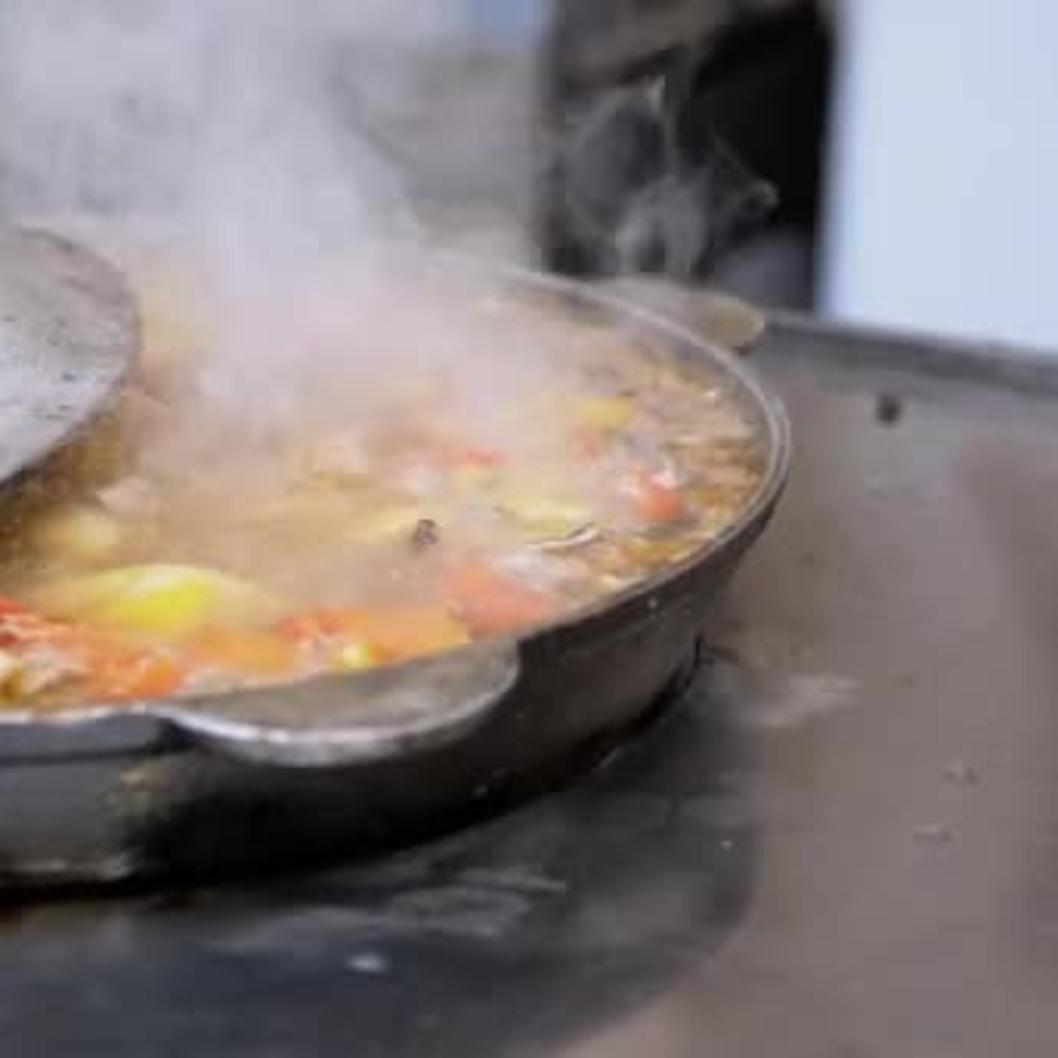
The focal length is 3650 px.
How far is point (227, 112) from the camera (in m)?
1.700
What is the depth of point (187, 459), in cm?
140.1
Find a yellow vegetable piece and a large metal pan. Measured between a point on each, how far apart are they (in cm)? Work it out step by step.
Yellow vegetable piece: pixel (159, 598), depth ≈ 126.1 cm
Large metal pan: pixel (153, 747), depth ≈ 114.9 cm
Difference across the image ≈ 4.5 cm
Depth difference = 126.1 − 114.9 = 11.2 cm
Distance = √(difference across the image² + depth difference²) = √(4.5² + 11.2²) = 12.1 cm
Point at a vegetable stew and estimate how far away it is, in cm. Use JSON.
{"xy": [276, 530], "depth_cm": 135.0}
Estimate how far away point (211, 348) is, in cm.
149.8
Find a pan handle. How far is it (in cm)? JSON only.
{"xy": [354, 709], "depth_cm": 112.6}
